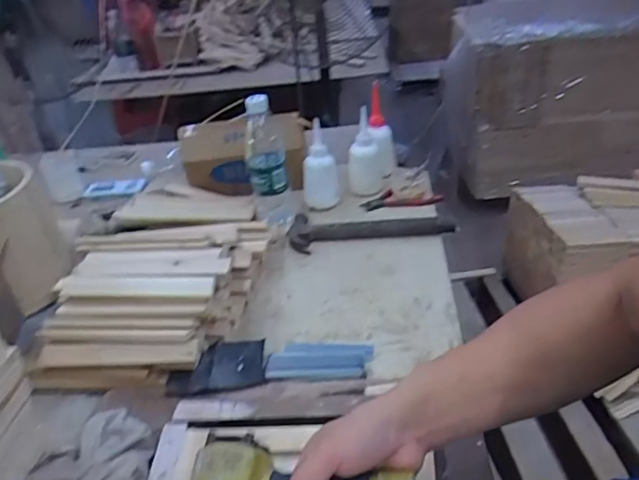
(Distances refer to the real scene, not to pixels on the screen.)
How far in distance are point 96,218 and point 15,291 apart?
0.780 feet

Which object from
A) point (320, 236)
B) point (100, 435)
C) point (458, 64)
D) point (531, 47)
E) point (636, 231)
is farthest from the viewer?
point (458, 64)

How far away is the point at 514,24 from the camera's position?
70.50 inches

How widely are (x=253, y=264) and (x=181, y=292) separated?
6.06 inches

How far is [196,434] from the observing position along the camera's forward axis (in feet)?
1.815

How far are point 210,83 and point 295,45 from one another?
40.6cm

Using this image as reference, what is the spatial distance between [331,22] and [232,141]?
1.554 metres

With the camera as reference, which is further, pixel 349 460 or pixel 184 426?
pixel 184 426

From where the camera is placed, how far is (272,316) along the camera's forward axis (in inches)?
28.82

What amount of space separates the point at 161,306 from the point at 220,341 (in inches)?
3.40

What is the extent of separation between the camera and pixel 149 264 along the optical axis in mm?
688

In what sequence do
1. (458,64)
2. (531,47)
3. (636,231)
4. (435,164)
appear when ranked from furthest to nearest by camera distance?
1. (435,164)
2. (458,64)
3. (531,47)
4. (636,231)

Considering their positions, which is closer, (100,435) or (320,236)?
(100,435)

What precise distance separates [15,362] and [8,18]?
0.969 m

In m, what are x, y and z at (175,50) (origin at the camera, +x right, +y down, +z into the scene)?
(-0.534, -0.703, 1.920)

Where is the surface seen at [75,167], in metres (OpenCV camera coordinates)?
(-0.557, -0.165, 1.182)

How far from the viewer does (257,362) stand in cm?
63.4

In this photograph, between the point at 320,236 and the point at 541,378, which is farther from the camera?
the point at 320,236

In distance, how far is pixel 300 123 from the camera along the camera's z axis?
106.7 cm

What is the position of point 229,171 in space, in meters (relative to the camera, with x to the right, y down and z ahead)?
(-0.172, -0.132, 0.992)

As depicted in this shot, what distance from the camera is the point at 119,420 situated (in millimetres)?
574

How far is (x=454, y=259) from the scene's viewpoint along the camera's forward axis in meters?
2.048

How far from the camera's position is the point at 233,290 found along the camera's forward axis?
0.770 m
